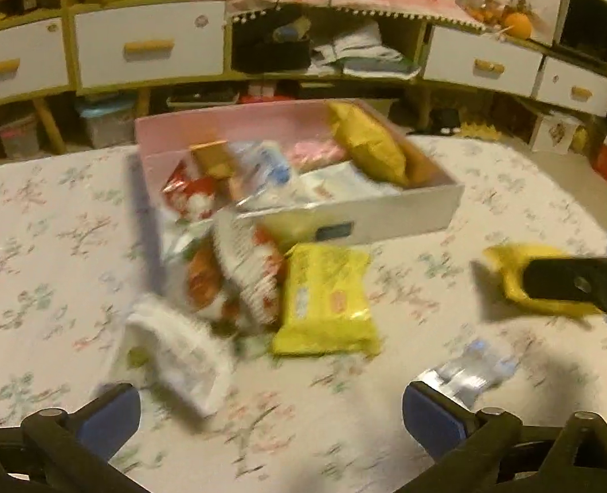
The mustard pouch at (510, 267) lies at roughly 304mm from the camera.
From the lens, point (435, 272) is about 332mm away.
Along the camera's viewing axis, point (325, 218) is 311mm out.
The depth at point (15, 414) is 197mm.
Point (113, 34) has a depth from the camera of 867mm.
Measured from the camera, point (44, 222) is 334mm away.
The vector from point (435, 272) to the mustard pouch at (510, 267) has a length of 62mm.
